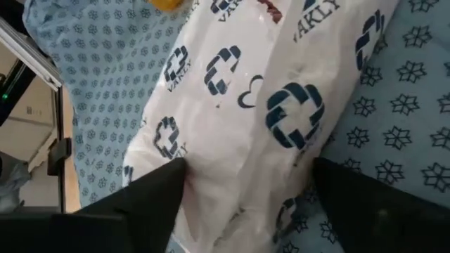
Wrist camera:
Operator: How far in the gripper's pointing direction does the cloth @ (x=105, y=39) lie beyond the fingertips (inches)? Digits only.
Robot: 6.4
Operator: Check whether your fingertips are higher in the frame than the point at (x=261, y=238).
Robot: yes
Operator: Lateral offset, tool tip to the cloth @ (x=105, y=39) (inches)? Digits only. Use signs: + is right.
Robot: -5.5
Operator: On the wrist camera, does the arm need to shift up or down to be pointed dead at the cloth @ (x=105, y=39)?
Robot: up
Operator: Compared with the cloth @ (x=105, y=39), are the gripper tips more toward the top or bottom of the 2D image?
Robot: bottom
